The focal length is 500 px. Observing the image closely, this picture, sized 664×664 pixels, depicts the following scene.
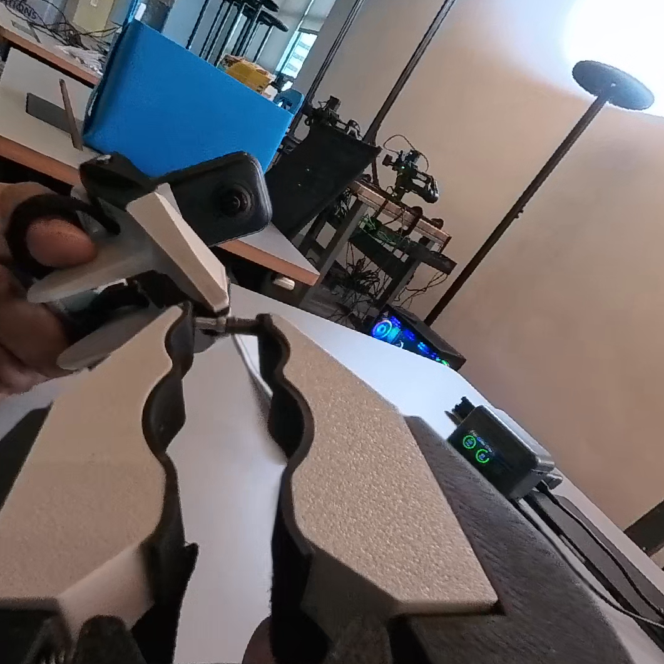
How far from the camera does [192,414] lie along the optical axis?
31.8 cm

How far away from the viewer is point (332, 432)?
0.302 ft

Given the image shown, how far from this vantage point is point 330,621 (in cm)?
7.4

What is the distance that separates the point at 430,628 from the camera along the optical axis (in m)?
0.06

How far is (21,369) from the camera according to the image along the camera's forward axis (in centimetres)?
19.0

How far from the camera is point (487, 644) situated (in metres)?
0.06

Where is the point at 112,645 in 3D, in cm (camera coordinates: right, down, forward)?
(-2.5, 3.7, 5.2)

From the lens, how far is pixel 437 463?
0.09 metres

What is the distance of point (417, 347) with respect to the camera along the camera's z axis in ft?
9.00

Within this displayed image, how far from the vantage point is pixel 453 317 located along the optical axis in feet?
11.42
